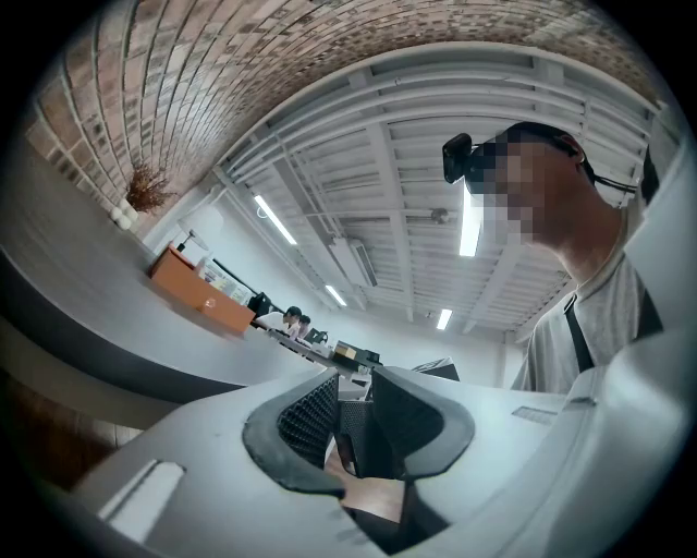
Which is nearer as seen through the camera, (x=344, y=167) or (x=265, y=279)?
(x=344, y=167)

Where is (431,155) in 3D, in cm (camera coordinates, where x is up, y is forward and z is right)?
(141.3, 147.1, 91.0)

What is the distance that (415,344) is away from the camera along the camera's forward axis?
393.2cm

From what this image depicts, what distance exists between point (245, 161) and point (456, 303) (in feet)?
16.224

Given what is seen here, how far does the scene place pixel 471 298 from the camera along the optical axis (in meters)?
2.997

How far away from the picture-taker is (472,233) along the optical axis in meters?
1.421

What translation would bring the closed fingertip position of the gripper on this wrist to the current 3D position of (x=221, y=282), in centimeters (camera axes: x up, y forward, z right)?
(4.9, 17.9, -27.5)

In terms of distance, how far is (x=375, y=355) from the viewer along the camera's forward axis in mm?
2565

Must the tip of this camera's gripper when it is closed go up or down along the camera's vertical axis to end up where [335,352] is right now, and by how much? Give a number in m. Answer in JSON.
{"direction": "down", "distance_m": 0.547}

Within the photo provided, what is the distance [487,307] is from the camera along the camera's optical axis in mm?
2698

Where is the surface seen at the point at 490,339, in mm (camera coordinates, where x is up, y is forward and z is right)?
(-1516, 3346, 3601)

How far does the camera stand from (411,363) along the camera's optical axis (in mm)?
3692

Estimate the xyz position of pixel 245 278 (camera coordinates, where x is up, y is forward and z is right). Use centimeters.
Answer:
(5.6, 360.6, -256.3)

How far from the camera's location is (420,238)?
2.486 metres

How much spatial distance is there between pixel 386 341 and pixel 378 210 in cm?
326.5

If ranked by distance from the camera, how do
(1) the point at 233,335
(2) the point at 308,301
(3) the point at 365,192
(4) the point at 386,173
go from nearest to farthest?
(1) the point at 233,335
(4) the point at 386,173
(3) the point at 365,192
(2) the point at 308,301

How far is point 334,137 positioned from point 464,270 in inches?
113.63

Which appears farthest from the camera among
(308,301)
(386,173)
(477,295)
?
(308,301)

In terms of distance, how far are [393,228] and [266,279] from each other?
341.8cm

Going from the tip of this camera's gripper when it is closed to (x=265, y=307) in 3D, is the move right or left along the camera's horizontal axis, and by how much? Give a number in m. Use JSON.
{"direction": "left", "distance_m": 1.221}

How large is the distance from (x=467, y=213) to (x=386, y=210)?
1145mm

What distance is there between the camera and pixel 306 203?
8.772 feet

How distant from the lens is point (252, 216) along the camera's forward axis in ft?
9.368

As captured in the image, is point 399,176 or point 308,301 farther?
point 308,301

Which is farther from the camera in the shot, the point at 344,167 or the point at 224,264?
the point at 224,264

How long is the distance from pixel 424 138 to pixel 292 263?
3523 mm

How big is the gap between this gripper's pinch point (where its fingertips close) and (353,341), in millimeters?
4516
